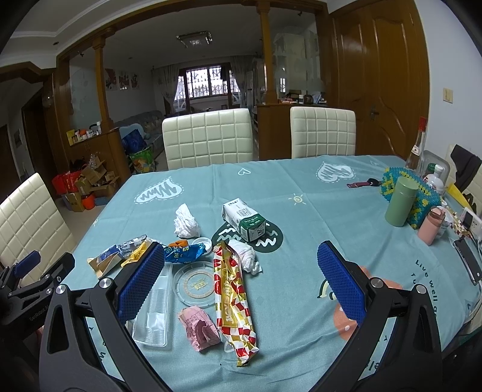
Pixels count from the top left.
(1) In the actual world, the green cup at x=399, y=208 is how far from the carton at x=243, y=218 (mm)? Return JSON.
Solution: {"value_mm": 375}
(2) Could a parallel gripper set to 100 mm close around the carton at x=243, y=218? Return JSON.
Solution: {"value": true}
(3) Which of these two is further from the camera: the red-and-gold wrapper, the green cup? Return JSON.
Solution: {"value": "green cup"}
